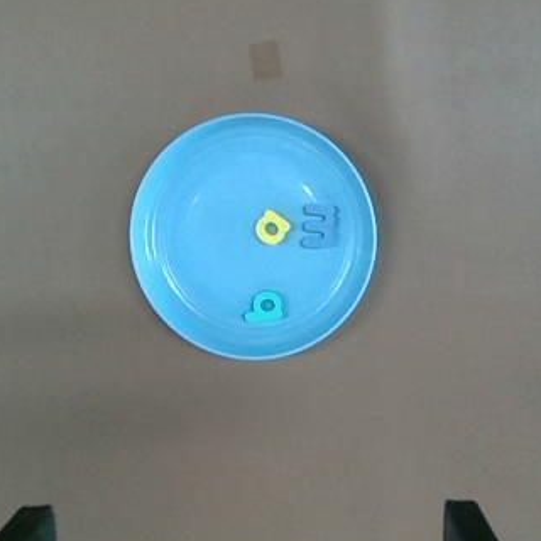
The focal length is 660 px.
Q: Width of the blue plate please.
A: 19.7 cm.
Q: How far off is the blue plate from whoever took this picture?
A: 54.1 cm.
